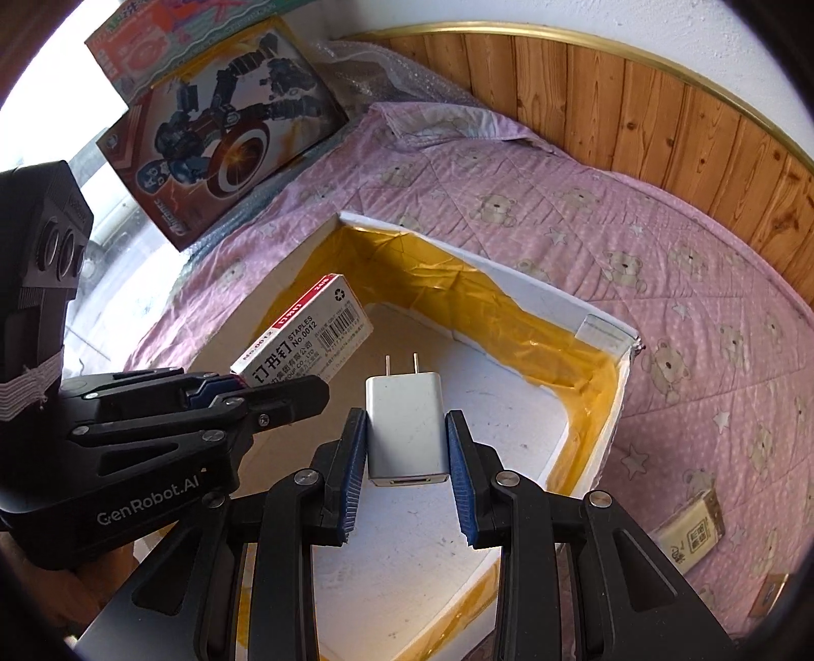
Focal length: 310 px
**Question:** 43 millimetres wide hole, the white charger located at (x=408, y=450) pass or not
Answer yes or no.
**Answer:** Yes

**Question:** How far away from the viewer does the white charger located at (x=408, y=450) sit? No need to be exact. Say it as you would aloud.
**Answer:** One hundred six millimetres

